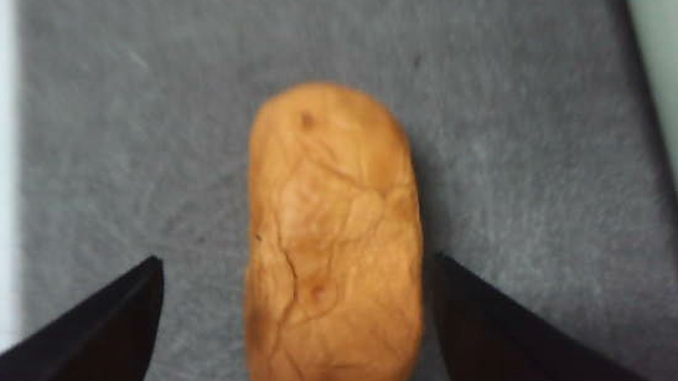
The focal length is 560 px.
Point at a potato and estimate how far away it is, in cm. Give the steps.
Position in the image: (334, 327)
Edges: (249, 250), (422, 250)
Apparent span = 422 − 249 = 173 px
Real span ≈ 4.5 cm
Distance = focal length × real span ÷ apparent span = 560 × 4.5 ÷ 173 = 14.6 cm
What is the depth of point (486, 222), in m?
0.19
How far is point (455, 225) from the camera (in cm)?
19.0
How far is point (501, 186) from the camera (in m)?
0.19
